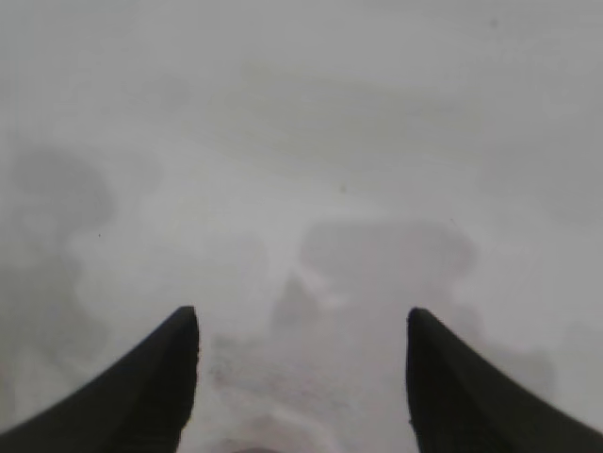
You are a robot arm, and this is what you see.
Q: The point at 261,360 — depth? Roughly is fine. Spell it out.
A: Twenty-four centimetres.
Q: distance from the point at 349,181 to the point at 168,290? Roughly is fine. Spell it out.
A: Eleven centimetres.
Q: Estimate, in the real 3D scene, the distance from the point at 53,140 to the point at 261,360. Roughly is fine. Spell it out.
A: Eighteen centimetres.
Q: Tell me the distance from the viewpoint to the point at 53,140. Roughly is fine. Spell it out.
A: Twenty-nine centimetres.
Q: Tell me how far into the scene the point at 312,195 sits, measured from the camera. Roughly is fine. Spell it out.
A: Twenty-six centimetres.
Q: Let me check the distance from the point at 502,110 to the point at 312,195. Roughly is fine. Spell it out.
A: Eleven centimetres.
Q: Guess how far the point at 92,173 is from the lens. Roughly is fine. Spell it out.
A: Twenty-eight centimetres.
